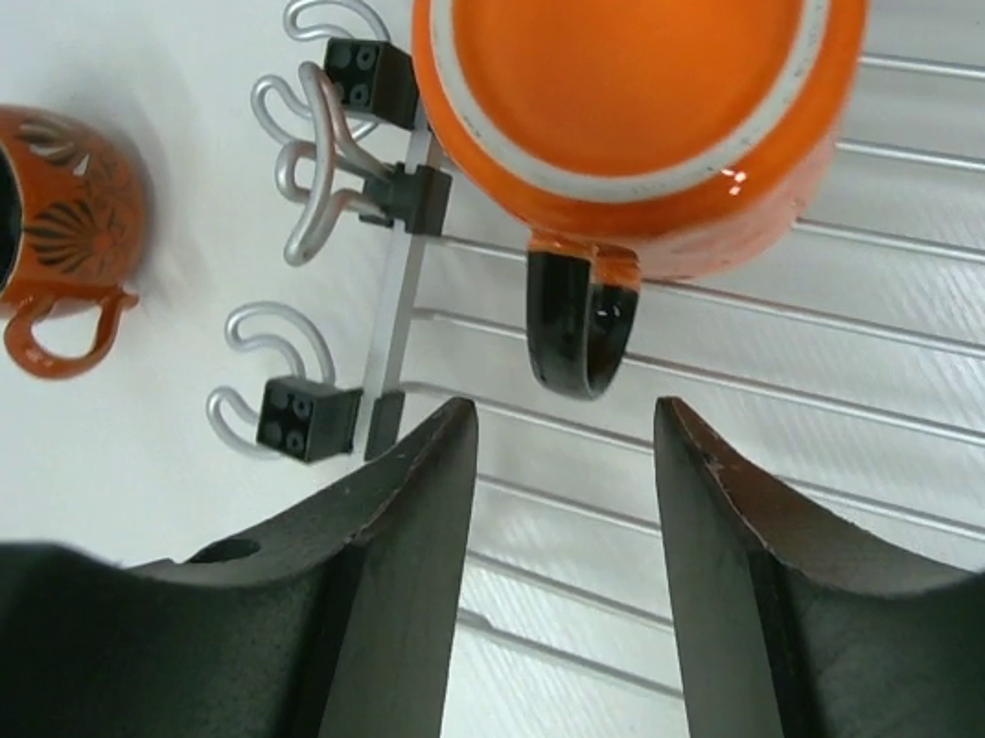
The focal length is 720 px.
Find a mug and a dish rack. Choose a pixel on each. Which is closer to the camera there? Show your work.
Mug: at (69, 194), depth ≈ 25.7 cm
Dish rack: at (943, 359), depth ≈ 22.5 cm
Compare the depths: 22.5 < 25.7
Closer: dish rack
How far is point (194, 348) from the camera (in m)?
0.301
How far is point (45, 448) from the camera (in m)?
0.327
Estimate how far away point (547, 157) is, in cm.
12.7
